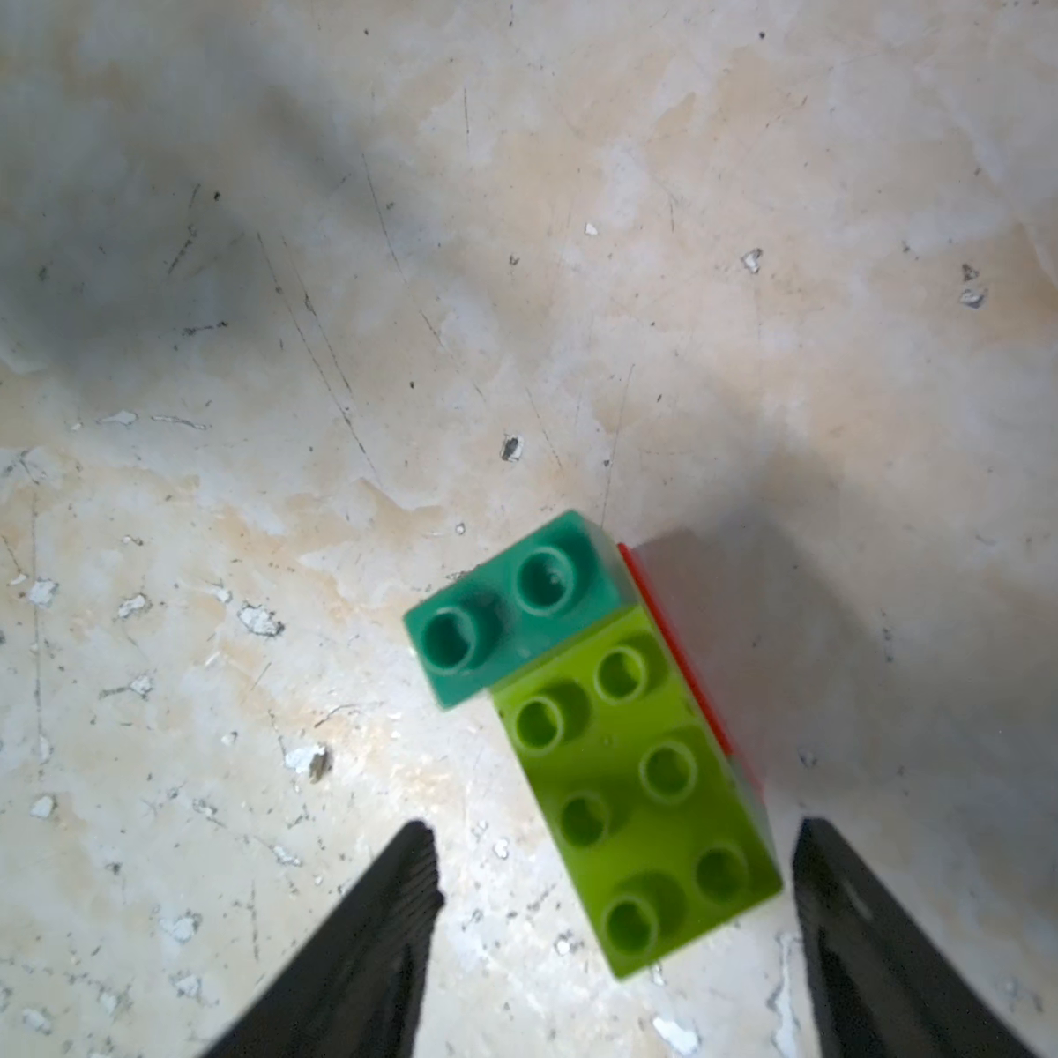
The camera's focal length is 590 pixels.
Q: Quick one: is the green brick at (662, 839) under 1 cm wide?
A: nope
Q: How far does the green brick at (662, 839) lie from the point of view of this shot?
A: approximately 9.1 cm
